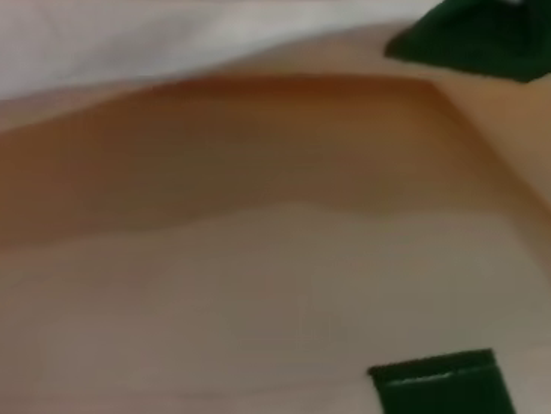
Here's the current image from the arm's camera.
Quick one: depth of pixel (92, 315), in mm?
Approximately 252 millimeters.
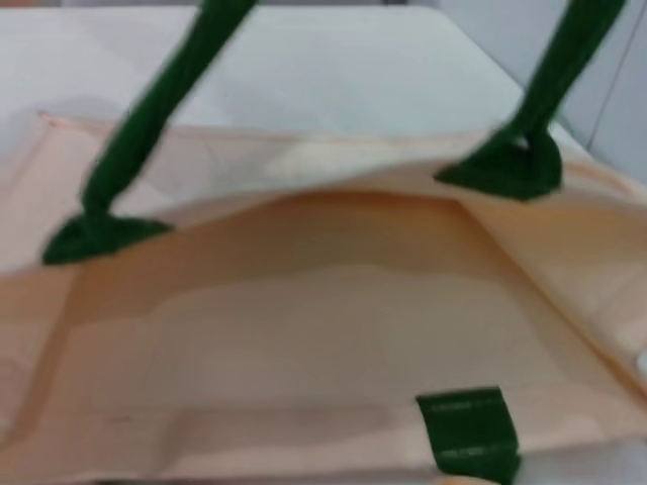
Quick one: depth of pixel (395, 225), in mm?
Approximately 337 millimeters.
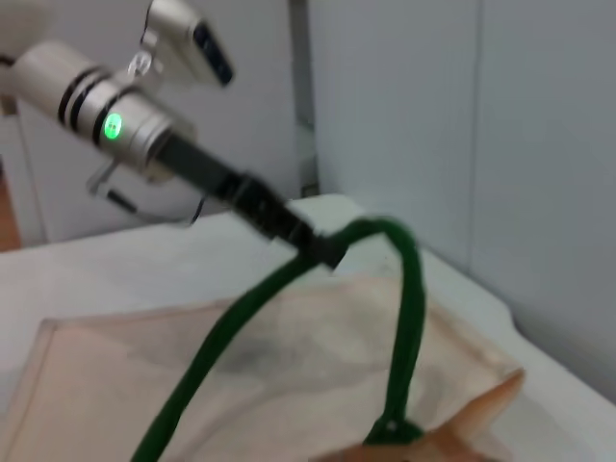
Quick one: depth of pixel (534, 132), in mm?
Approximately 492 millimeters.
